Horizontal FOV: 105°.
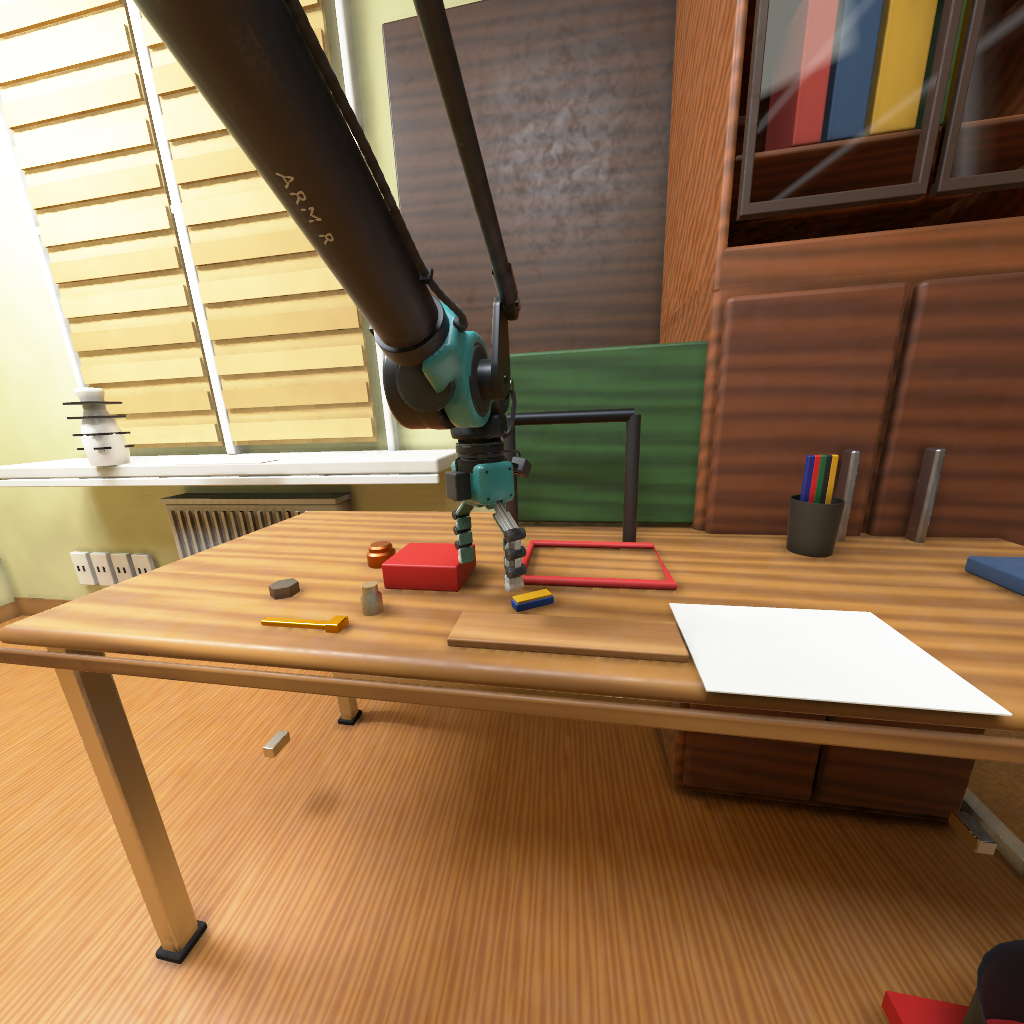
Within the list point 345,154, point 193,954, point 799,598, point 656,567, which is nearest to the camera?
point 345,154

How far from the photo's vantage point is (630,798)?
105.0 cm

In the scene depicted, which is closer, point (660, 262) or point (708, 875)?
point (708, 875)

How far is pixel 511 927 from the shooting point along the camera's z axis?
0.798 meters

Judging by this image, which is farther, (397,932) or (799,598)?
(397,932)

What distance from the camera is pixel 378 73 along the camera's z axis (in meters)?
1.272

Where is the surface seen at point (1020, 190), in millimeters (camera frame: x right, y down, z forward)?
(1040, -657, 802)

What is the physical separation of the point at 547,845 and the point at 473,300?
1.630m

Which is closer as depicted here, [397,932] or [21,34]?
[397,932]

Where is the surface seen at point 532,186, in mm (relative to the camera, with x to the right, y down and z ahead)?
(66, -1053, 1269)

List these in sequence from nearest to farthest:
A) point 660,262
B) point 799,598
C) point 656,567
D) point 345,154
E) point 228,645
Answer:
point 345,154
point 228,645
point 799,598
point 656,567
point 660,262

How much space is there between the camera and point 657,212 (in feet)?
4.031

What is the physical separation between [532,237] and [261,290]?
3.333ft

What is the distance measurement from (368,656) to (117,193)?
212.3 centimetres

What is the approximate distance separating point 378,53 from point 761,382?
1.602 metres

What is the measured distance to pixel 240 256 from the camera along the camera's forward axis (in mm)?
1440

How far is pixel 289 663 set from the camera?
487 mm

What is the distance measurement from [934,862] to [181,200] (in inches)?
116.38

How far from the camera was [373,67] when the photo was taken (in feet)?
4.168

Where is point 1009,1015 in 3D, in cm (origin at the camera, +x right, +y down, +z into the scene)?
(69.3, 70.1, 54.6)

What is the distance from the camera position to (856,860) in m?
0.889

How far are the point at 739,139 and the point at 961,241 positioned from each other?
0.752 m

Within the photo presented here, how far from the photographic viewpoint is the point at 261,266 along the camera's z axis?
1.448m
